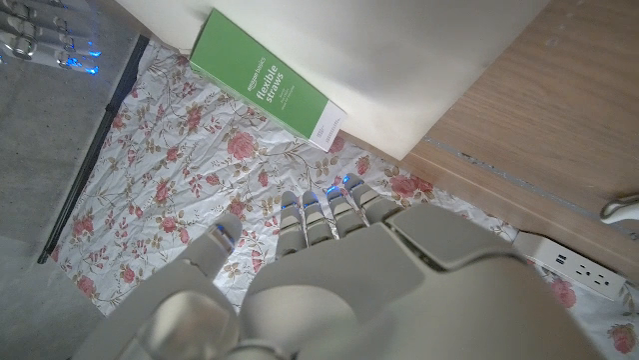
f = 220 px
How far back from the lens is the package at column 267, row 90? That's 28.7 cm.
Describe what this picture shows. A grey robot hand with blue lights reaches over a white cloth with red flowers, near a green box of flexible straws leaning by a white panel.
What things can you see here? A robot hand, part of another robot hand, a green box of flexible straws, a floral cloth, a white power strip and a wooden surface.
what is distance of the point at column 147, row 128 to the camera 75.7 cm.
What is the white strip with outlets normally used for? Plugging in and charging devices
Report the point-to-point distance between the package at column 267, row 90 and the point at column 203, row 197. My estimate is 47.8 cm.
